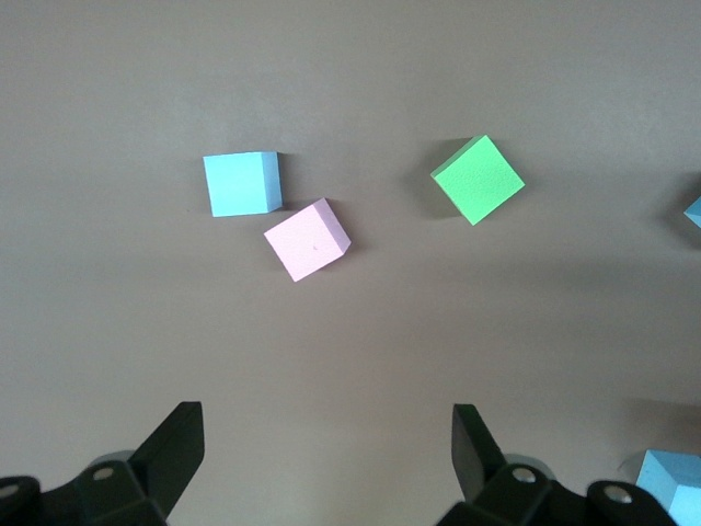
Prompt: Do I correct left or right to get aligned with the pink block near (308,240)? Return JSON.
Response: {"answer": "left"}

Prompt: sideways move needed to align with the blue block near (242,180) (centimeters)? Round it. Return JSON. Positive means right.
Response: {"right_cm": -10}

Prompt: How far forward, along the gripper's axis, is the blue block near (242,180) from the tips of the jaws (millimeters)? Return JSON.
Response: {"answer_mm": 271}

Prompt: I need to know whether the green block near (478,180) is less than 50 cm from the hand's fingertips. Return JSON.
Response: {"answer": true}

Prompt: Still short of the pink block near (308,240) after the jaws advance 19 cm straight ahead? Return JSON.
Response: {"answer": true}

